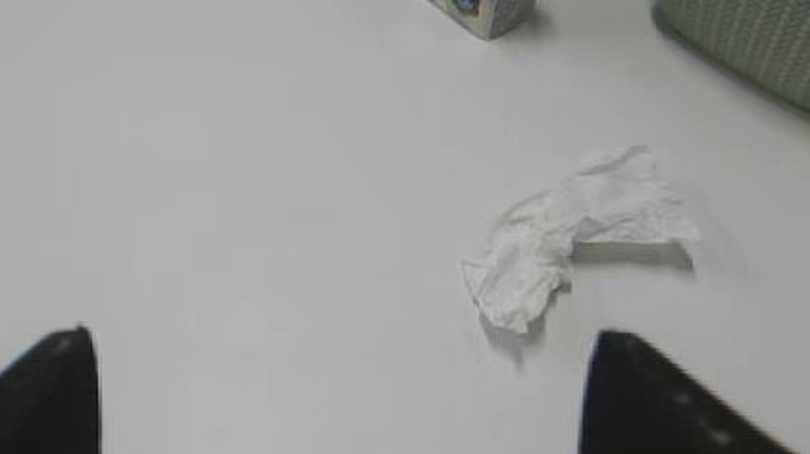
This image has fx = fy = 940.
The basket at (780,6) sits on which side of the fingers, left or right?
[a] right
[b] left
a
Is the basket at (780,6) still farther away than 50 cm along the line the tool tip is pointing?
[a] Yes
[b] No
b
